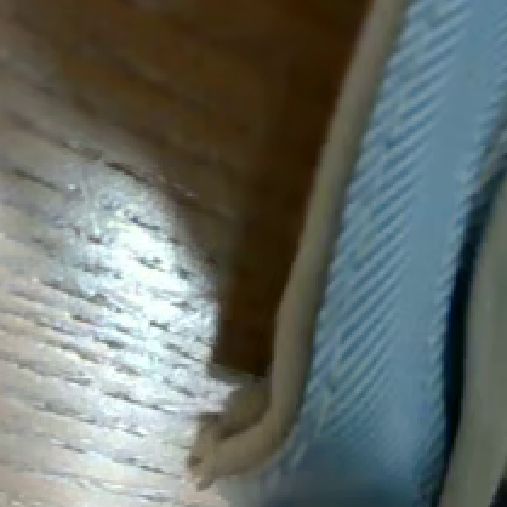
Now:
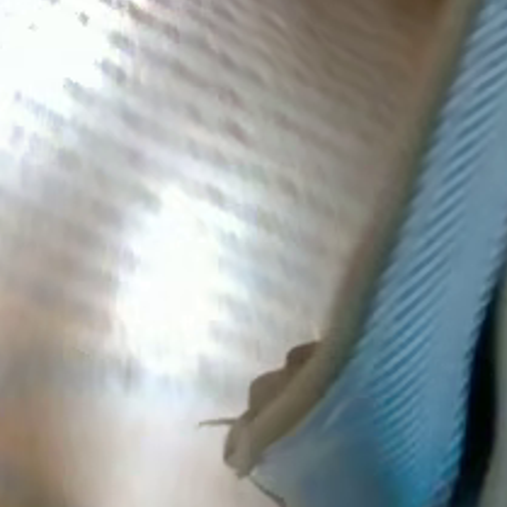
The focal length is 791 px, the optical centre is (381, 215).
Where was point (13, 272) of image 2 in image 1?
out of view
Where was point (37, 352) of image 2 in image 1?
out of view
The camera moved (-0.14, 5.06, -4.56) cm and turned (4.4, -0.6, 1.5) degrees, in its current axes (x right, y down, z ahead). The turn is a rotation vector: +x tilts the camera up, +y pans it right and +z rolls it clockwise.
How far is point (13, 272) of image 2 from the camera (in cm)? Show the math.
Match in image 1: out of view, so can't triangulate
Depth ≈ 14.6 cm
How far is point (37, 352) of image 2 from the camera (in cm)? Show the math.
Match in image 1: out of view, so can't triangulate
Depth ≈ 15.8 cm
